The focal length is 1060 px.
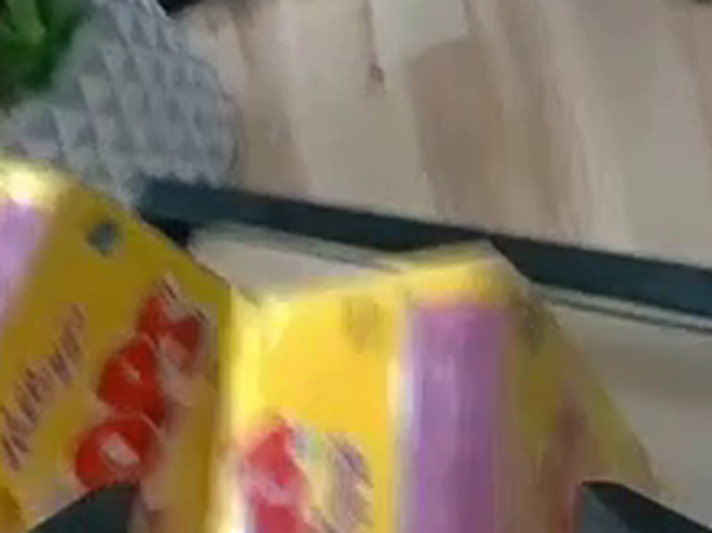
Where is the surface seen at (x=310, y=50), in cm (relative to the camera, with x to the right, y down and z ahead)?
(-2.4, -10.7, 53.4)

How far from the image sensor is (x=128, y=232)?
19.9 centimetres

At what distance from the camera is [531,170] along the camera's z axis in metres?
0.457

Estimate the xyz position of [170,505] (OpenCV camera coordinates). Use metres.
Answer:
(-0.040, 0.051, 0.219)

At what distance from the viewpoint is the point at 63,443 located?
19.2 centimetres

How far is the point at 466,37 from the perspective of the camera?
49.7 centimetres

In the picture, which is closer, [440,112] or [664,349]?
[664,349]

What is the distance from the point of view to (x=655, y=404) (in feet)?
0.813

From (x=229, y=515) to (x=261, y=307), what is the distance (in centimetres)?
3.2

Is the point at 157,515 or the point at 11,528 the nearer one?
the point at 11,528

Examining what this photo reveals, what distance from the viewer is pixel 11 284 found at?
178mm

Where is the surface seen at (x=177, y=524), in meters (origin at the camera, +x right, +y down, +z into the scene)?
(-0.039, 0.056, 0.221)

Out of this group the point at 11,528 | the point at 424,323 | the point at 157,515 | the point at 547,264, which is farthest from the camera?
the point at 547,264

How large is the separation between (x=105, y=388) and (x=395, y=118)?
1.043 feet

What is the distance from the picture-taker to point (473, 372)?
134 millimetres

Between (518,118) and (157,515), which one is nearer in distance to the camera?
(157,515)

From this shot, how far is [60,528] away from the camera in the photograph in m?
0.088

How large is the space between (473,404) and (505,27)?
1.258ft

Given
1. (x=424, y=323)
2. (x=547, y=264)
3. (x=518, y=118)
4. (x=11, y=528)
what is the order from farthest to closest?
(x=518, y=118) > (x=547, y=264) > (x=11, y=528) > (x=424, y=323)

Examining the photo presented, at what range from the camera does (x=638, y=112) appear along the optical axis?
0.447 metres

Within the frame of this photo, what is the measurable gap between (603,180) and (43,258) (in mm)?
303

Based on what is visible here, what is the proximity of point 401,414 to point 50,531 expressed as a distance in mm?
57

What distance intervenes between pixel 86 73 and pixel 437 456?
33.3cm
